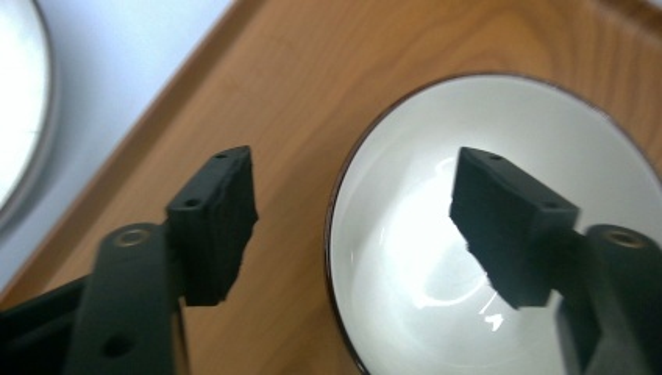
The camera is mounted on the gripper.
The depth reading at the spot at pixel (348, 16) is 7.3 inches.
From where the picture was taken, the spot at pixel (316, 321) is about 6.2 inches away.
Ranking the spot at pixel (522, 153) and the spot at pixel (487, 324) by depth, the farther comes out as the spot at pixel (487, 324).
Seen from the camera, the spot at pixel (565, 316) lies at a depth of 2.7 inches.
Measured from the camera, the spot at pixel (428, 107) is 4.6 inches away.
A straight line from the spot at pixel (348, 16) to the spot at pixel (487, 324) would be 6.7 inches long.
